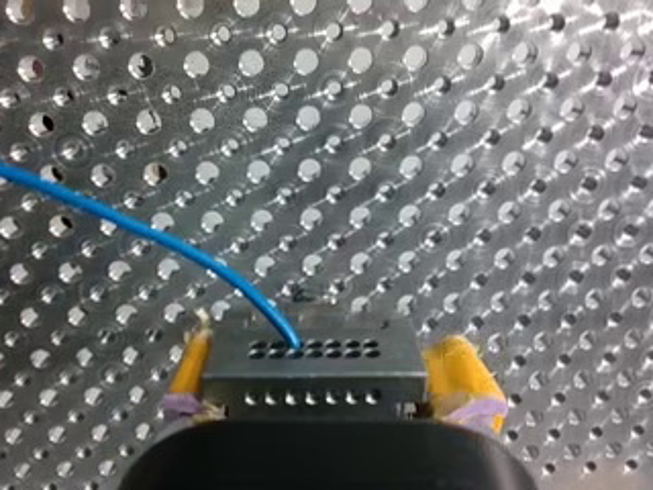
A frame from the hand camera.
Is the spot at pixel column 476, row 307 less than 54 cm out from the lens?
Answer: yes
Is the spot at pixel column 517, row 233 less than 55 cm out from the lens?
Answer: yes
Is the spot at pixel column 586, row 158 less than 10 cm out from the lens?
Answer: no
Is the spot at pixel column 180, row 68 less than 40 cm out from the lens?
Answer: yes
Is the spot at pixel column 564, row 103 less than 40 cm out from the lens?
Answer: yes
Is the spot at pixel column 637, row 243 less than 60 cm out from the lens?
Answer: yes
